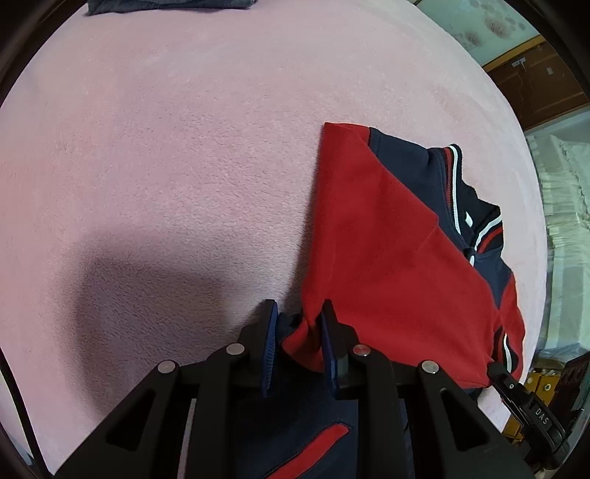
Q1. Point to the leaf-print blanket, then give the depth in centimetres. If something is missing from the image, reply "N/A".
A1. N/A

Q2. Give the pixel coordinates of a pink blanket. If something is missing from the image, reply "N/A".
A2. (184, 147)

